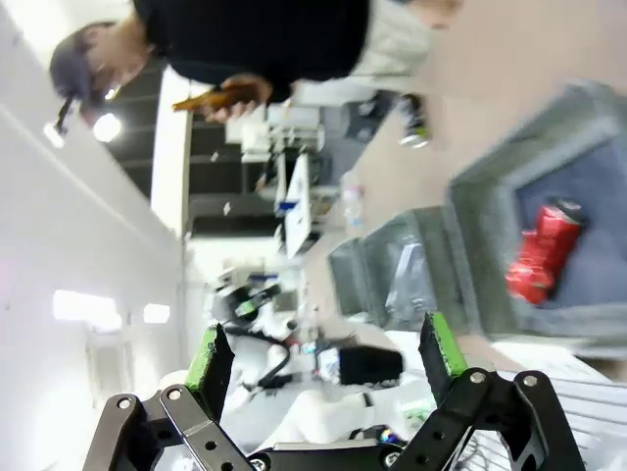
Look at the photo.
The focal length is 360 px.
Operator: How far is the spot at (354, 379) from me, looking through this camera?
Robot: Roughly 73.7 inches.
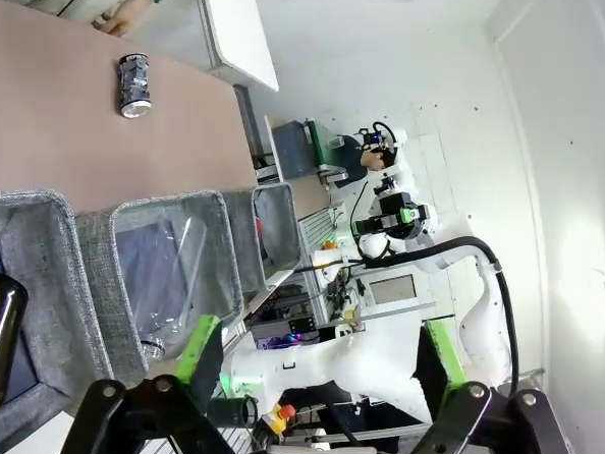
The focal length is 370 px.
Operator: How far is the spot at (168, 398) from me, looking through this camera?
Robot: Roughly 3.6 inches.
